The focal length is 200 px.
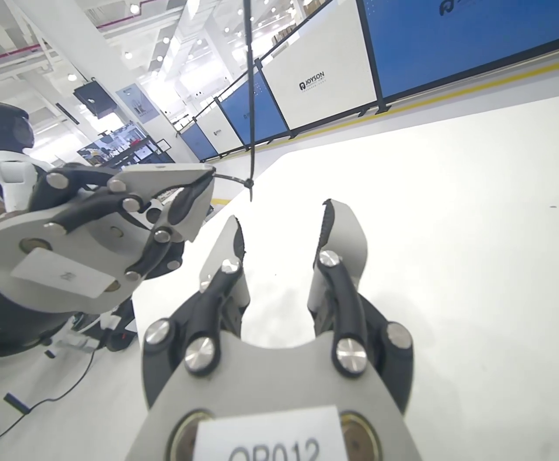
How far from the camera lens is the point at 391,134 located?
401 mm

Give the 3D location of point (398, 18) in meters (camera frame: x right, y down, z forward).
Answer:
(0.710, -1.345, 1.329)

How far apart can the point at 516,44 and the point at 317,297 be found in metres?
2.061

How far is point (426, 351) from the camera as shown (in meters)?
0.146

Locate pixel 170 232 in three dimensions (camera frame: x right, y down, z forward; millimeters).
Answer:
(-77, 11, 121)

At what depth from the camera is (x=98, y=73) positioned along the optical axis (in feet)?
7.546

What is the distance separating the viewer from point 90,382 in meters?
1.136

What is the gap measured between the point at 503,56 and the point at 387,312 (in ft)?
6.546

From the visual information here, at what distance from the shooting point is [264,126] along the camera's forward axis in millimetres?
2542

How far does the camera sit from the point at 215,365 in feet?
0.180

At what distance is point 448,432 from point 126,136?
3.820m

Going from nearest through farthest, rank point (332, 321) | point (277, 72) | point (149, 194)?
point (332, 321), point (149, 194), point (277, 72)

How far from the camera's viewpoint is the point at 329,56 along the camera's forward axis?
5.425 feet

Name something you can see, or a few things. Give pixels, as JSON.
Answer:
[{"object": "black zip tie", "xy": [252, 109]}]

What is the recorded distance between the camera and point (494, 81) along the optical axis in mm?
1296

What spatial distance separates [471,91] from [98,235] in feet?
6.676

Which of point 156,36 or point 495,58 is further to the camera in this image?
point 156,36

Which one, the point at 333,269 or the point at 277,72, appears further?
the point at 277,72
